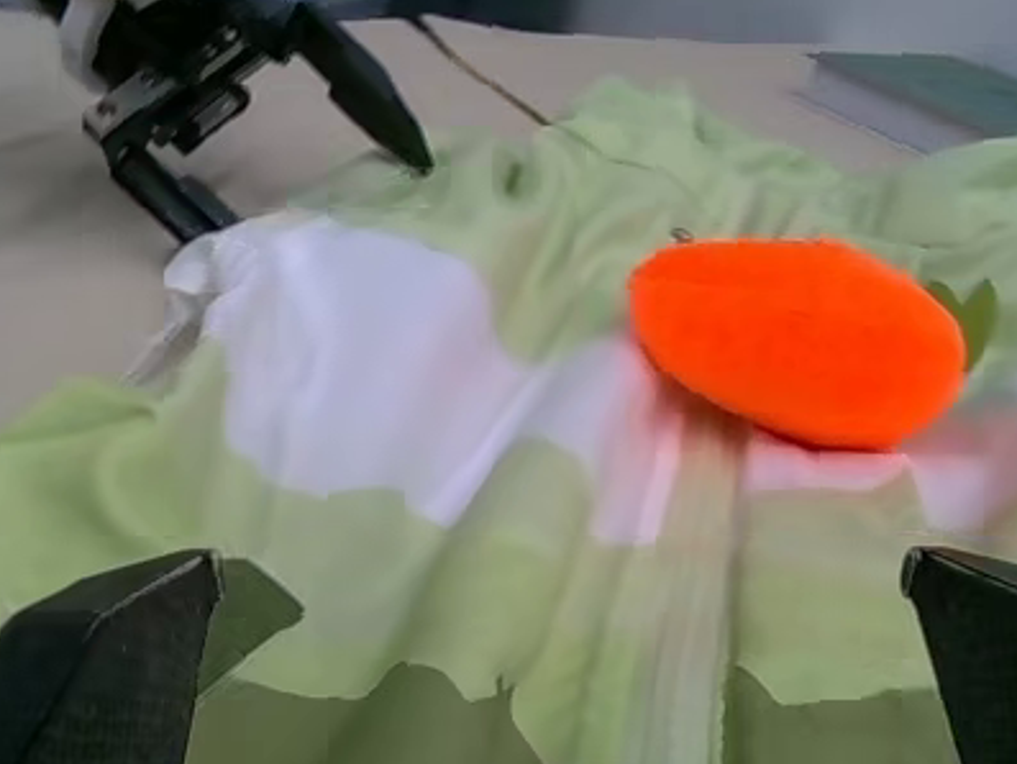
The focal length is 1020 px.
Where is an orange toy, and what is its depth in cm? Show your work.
Position in the image: (808, 339)
Opposite edges: (652, 259), (947, 407)
Size in pixels = √((947 − 652)² + (407 − 259)²) = 330 px
Actual size ≈ 8.5 cm
Distance = focal length × actual size / size in pixels = 1020 × 8.5 / 330 = 26.3 cm
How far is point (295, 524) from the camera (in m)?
0.223
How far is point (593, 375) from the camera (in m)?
0.285
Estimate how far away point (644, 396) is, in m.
0.279
